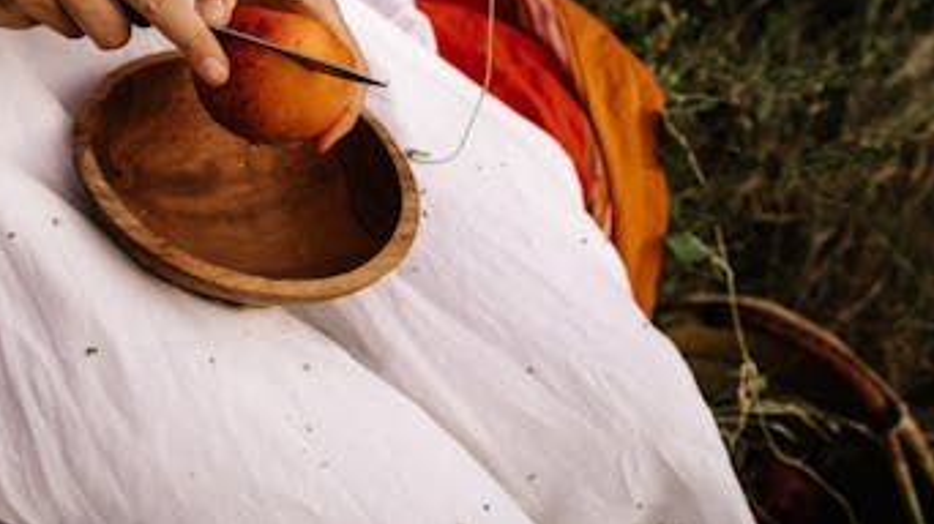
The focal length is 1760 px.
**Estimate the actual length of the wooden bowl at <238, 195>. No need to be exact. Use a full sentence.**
The overall length of the wooden bowl at <238, 195> works out to 18 cm.

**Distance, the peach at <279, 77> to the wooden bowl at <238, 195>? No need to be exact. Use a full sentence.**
Measured in 3D, the distance from the peach at <279, 77> to the wooden bowl at <238, 195> is 11 cm.

